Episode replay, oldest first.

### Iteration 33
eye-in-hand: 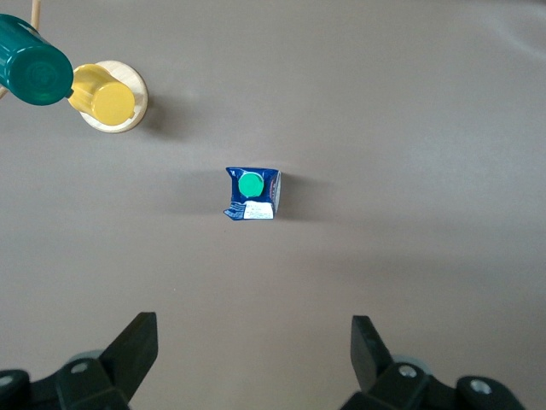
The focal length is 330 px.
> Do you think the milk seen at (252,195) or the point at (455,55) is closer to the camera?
milk seen at (252,195)
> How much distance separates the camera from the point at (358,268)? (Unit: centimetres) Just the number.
64.4
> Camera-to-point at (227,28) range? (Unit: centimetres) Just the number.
60.5

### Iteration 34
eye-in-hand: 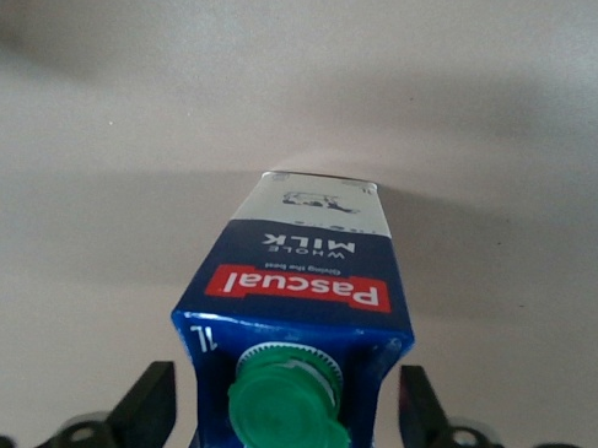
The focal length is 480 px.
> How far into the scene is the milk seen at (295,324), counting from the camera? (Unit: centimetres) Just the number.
13.5
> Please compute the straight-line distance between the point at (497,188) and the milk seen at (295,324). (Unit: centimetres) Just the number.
22.1
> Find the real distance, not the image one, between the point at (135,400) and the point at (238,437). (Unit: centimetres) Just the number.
3.2

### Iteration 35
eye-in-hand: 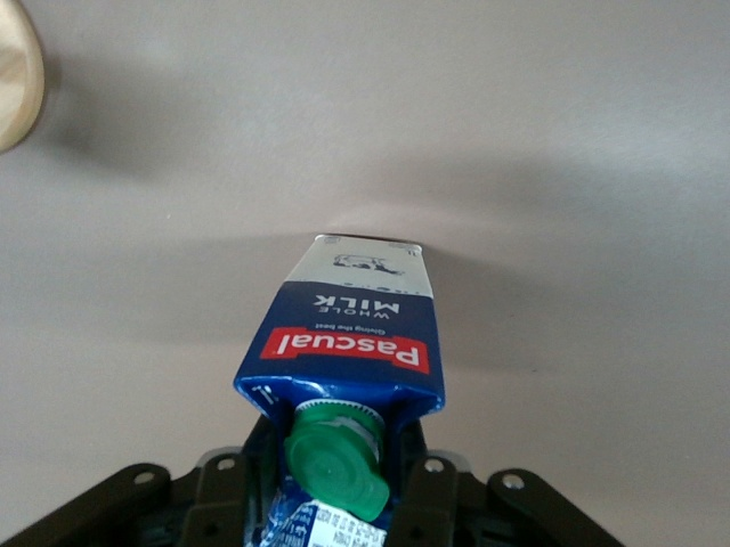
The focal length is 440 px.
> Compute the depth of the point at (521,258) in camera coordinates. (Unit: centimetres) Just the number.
32.6
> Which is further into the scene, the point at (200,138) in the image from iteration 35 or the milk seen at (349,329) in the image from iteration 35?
point at (200,138) in the image from iteration 35
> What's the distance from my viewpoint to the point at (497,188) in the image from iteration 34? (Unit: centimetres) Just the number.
30.5
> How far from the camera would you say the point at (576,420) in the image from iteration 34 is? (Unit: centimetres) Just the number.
35.6
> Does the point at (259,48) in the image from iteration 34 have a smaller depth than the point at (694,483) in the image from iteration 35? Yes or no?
Yes.
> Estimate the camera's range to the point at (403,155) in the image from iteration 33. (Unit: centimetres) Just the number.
62.2
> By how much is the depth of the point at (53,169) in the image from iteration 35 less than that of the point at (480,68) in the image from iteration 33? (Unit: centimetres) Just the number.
28.4
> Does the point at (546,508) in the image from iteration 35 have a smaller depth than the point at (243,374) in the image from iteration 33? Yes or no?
Yes.
